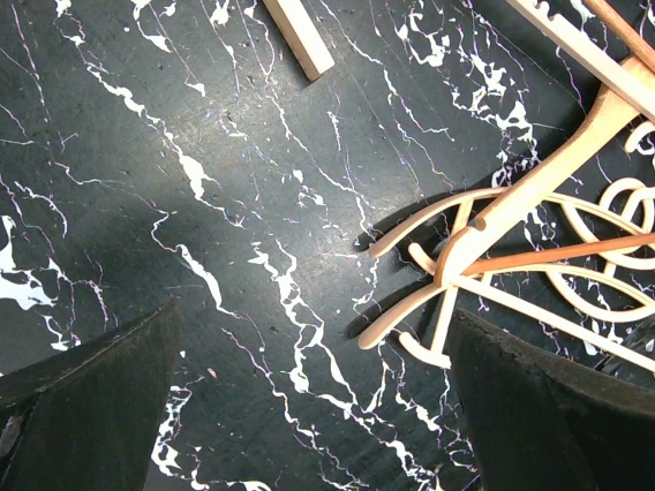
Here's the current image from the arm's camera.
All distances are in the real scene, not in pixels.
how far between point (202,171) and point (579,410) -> 26cm
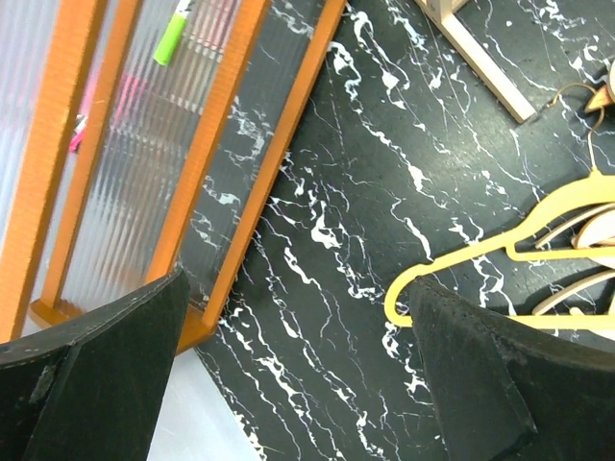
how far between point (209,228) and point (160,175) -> 17cm
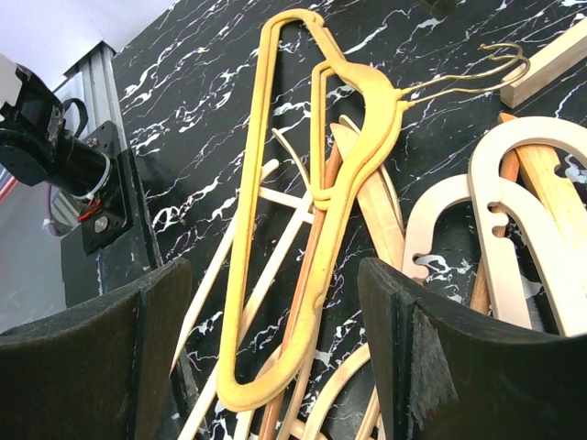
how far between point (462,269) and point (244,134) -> 25cm
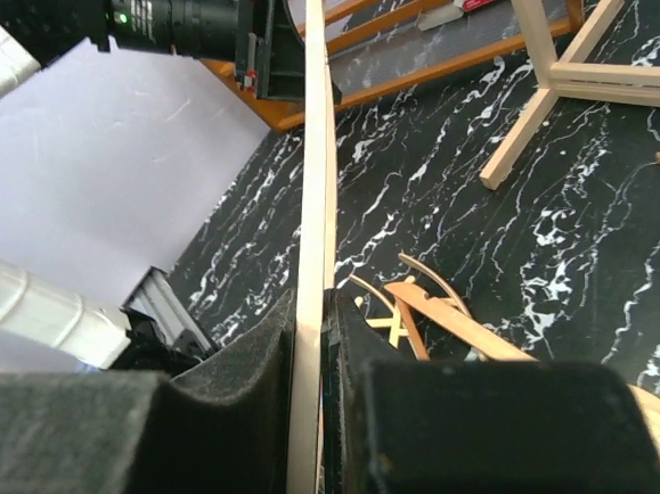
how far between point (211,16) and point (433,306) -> 33cm
